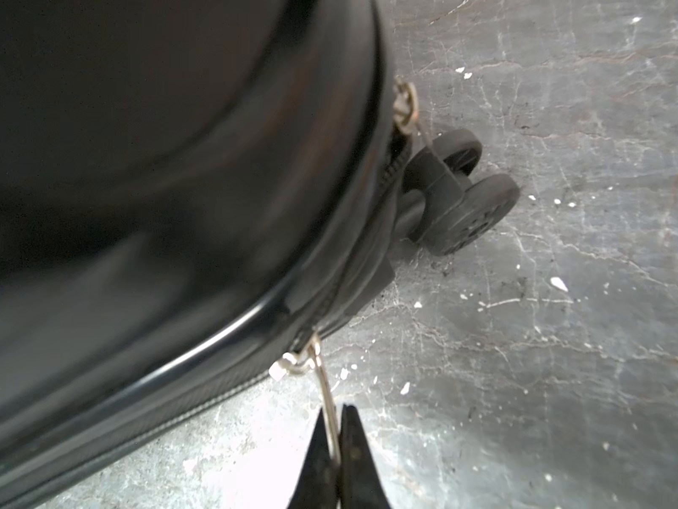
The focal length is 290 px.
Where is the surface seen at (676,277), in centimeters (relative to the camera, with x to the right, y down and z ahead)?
(17.7, 1.1, 14.5)

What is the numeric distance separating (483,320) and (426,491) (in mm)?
89

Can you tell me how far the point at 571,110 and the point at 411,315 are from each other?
16.0 cm

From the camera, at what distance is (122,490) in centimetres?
18.7

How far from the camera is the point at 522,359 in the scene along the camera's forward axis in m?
0.15

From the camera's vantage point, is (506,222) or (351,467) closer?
(351,467)

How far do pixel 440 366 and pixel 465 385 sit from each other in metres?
0.02

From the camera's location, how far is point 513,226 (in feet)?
0.56

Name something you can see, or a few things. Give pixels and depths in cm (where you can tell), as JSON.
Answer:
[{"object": "zippers", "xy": [198, 407]}, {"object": "wheel", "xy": [467, 212], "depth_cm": 12.6}]

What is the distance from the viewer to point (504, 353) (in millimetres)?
155

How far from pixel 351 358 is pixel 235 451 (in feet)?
0.29

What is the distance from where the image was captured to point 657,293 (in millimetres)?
146

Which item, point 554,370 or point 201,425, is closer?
point 554,370

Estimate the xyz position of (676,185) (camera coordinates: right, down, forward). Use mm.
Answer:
(189, -36, 156)

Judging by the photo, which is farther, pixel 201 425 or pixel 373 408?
pixel 201 425

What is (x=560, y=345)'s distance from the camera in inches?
5.91

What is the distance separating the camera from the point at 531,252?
6.47 inches

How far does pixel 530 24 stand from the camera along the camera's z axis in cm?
20.2
